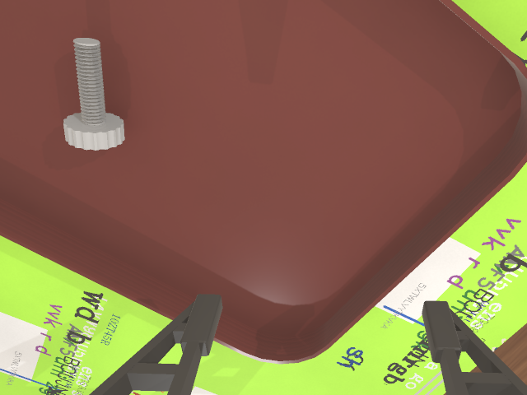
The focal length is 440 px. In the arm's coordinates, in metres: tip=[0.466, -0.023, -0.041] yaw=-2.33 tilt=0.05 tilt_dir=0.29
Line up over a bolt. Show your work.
Bolt: at (93, 115)
Spot straight below the gripper: (328, 235)
Gap right in the image ≈ -0.083 m
Gap up in the image ≈ 0.055 m
Image right, in the arm's axes = (cos(yaw), sin(yaw)) = (cos(-2.33), sin(-2.33)) = (-0.688, -0.725)
Image up, in the arm's axes = (-sin(yaw), cos(yaw)) = (0.725, -0.688)
Move = gap right × image right + gap up × image up = -0.083 × (-0.688, -0.725) + 0.055 × (0.725, -0.688) = (0.097, 0.022) m
Target = tip + move = (0.466, -0.023) + (0.097, 0.022) = (0.563, -0.001) m
Length of the move = √(0.097² + 0.022²) = 0.099 m
Lined up before moving (within 0.02 m)? 0.099 ≥ 0.02, so no
